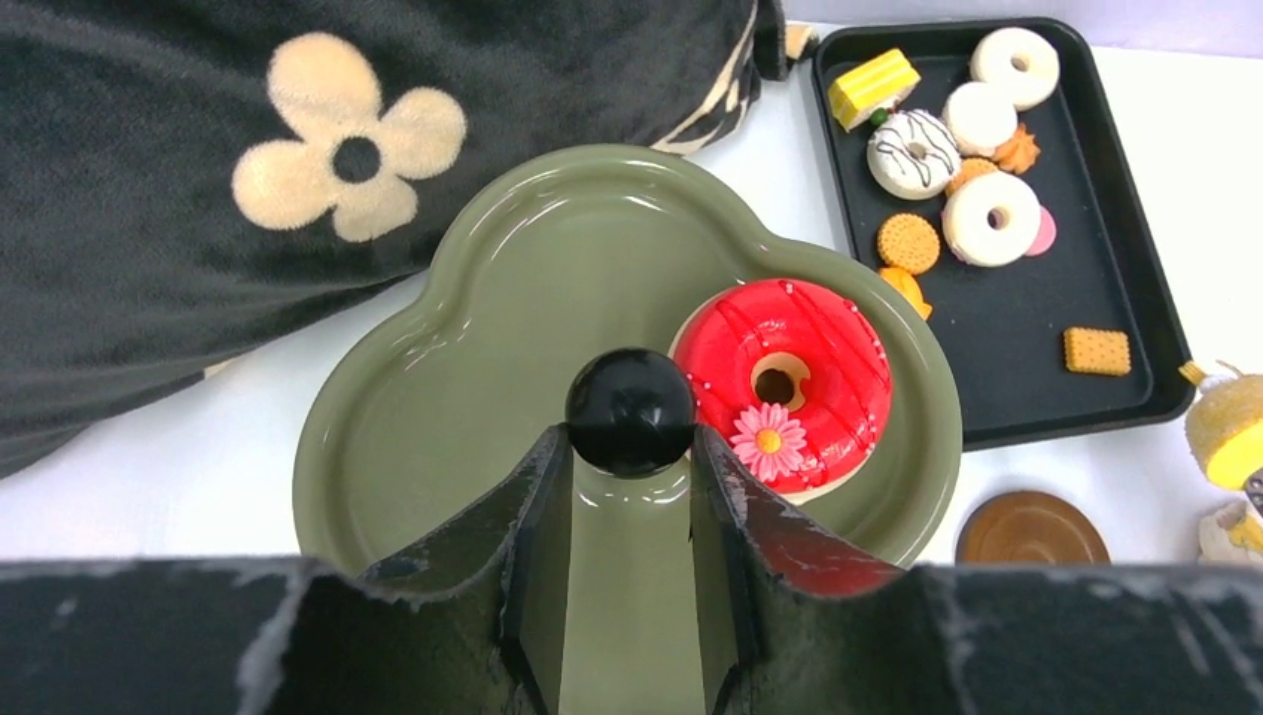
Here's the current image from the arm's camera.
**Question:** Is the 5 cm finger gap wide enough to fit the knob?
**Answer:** Yes

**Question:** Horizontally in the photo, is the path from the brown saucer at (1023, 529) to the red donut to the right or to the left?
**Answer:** Left

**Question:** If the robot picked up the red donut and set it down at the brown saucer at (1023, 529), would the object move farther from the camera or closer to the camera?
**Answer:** Farther

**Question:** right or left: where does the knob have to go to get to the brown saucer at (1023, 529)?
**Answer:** Right

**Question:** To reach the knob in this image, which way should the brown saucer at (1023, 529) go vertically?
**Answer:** Up

